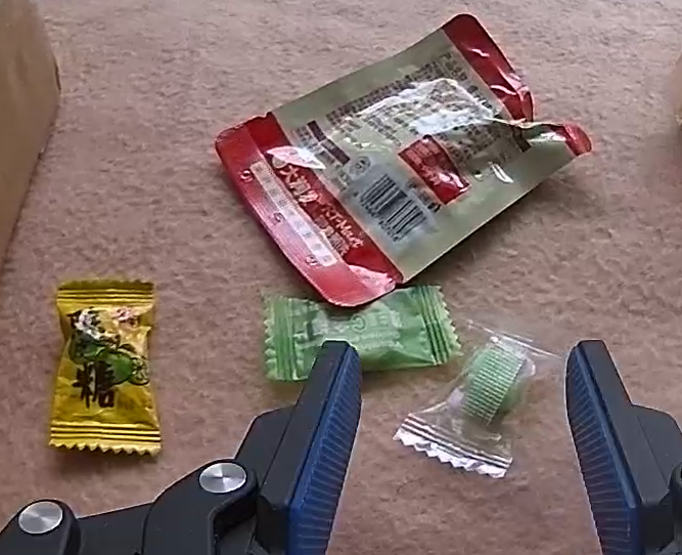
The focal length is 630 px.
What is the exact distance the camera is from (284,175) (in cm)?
19.1

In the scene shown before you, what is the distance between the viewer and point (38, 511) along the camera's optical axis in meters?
0.08

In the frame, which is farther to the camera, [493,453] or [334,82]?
[334,82]

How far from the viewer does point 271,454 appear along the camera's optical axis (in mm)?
92

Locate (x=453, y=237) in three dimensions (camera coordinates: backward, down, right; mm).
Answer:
(-169, -11, 30)

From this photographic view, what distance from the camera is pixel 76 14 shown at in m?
0.26

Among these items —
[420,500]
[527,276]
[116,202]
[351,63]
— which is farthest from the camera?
[351,63]

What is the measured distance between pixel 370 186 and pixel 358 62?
6.9 cm

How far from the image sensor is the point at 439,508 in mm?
131

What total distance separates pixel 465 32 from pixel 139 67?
126 mm

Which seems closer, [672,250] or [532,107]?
[672,250]

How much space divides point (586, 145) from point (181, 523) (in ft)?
0.52

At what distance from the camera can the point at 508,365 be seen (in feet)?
0.46

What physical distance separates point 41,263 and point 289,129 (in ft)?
0.30

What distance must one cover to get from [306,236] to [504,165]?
2.45 inches

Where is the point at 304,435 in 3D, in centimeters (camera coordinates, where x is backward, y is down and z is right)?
(-9.5, 2.4, -0.6)

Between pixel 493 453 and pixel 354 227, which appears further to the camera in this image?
pixel 354 227

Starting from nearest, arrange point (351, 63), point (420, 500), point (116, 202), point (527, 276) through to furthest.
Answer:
1. point (420, 500)
2. point (527, 276)
3. point (116, 202)
4. point (351, 63)

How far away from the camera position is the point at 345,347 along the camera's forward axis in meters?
0.12

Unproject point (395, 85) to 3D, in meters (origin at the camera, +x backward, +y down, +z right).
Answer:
(-0.204, -0.064, 0.017)

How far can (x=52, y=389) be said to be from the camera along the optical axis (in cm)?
15.3

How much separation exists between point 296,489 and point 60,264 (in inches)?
4.92

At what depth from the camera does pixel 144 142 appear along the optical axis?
20.4cm
